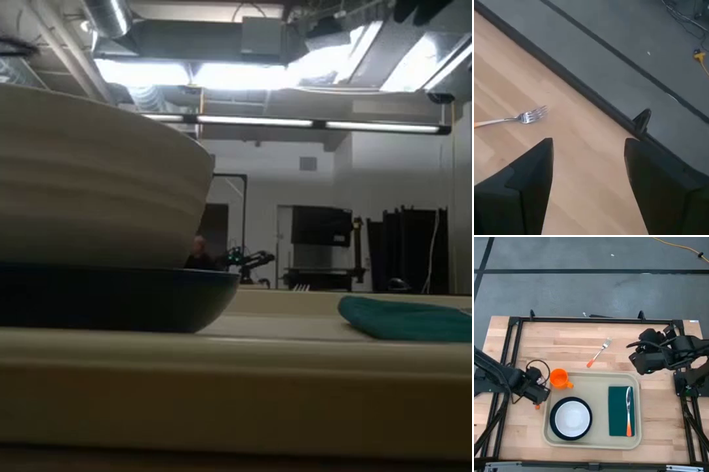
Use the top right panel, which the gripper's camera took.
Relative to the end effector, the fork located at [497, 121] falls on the left.
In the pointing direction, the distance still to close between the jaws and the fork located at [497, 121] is 313 mm.
